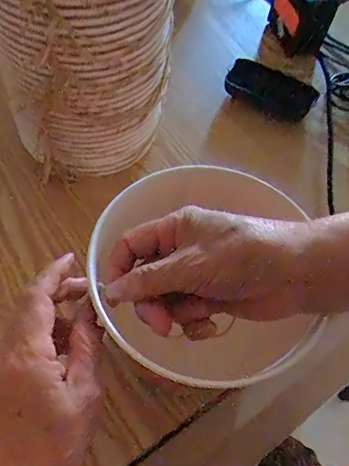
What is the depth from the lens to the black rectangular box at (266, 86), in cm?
53.4
